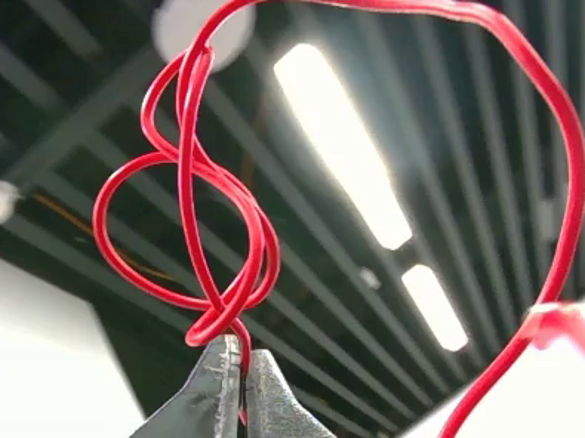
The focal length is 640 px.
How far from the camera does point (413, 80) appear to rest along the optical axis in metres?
2.12

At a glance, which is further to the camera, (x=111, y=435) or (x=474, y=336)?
(x=474, y=336)

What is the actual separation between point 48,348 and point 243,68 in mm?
900

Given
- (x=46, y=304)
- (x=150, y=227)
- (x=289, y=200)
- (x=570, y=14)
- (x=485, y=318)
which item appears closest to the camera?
(x=46, y=304)

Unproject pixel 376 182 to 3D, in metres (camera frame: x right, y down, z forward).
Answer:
(0.289, -0.122, 2.286)

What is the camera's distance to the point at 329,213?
93.06 inches

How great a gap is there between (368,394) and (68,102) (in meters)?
2.70

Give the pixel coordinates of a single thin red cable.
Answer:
[202,213]

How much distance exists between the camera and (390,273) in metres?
2.83

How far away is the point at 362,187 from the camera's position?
226.3cm

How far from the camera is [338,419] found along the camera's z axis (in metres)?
3.60

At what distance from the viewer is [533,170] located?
112.61 inches

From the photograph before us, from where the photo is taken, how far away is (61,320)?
1646mm

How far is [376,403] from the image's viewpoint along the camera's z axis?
372.6cm

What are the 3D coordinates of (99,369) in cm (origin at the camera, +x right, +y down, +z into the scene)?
(-50.8, 39.5, 162.5)

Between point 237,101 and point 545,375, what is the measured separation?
1.31 m

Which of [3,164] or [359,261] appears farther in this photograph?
[359,261]

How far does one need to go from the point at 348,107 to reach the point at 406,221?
69.7 centimetres
